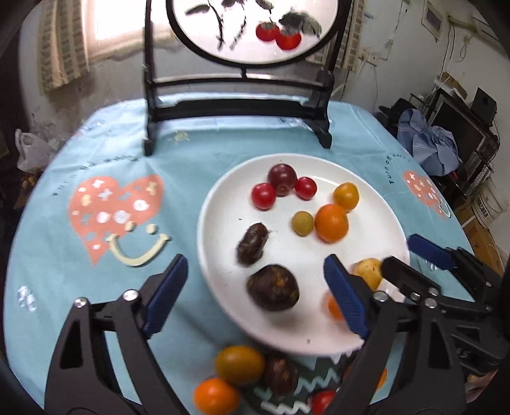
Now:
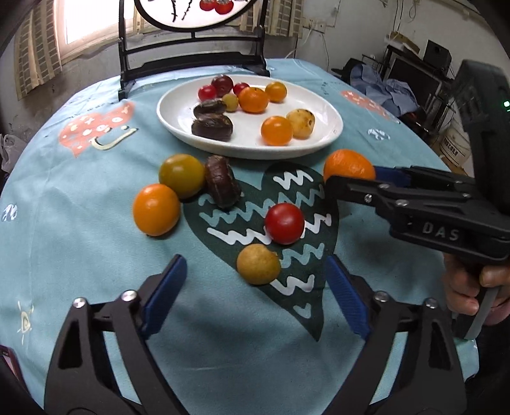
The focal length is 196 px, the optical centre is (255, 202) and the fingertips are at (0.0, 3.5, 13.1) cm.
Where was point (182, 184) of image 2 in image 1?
[240, 374]
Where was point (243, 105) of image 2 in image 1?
[318, 228]
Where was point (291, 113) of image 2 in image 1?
[367, 264]
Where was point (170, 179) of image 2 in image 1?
[229, 376]
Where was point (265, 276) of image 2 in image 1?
out of view
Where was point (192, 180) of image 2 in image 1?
[251, 370]
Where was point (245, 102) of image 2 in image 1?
[320, 225]
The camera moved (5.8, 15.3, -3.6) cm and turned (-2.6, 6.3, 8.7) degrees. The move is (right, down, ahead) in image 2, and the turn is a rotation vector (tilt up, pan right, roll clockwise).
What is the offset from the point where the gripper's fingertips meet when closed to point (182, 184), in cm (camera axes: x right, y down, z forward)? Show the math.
In image 1: (240, 374)
Lens distortion: too large to triangulate
Depth by eye ≈ 14.9 cm
Right of the camera ≈ -5.8 cm
Down from the camera ≈ -1.4 cm
Offset = (right, down, depth) - fingertips = (-5.8, -1.4, 14.9) - (0.0, 3.5, 13.1) = (-5.8, -4.9, 1.8) cm
Would closing now pinch that exact spot? no
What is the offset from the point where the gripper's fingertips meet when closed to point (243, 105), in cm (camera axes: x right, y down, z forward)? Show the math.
In image 1: (318, 228)
Lens distortion: too large to triangulate
Depth by eye ≈ 25.5 cm
Right of the camera ≈ -1.6 cm
Down from the camera ≈ -13.8 cm
Offset = (right, down, depth) - fingertips = (-1.6, -13.8, 25.5) - (0.0, 3.5, 13.1) = (-1.6, -17.3, 12.4) cm
Would closing now pinch that exact spot? no
